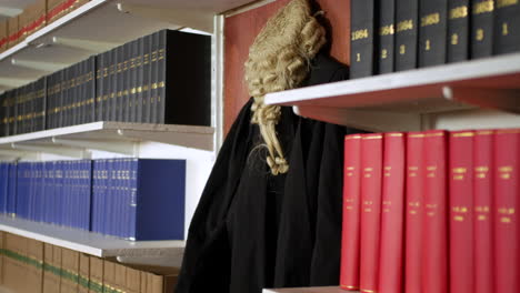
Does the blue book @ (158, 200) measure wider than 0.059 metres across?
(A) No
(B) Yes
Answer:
B
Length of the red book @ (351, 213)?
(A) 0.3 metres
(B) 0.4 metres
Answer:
A
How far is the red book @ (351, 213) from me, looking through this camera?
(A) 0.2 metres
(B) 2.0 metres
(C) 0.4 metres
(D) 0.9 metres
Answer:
B
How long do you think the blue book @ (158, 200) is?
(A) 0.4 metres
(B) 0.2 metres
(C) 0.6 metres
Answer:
B
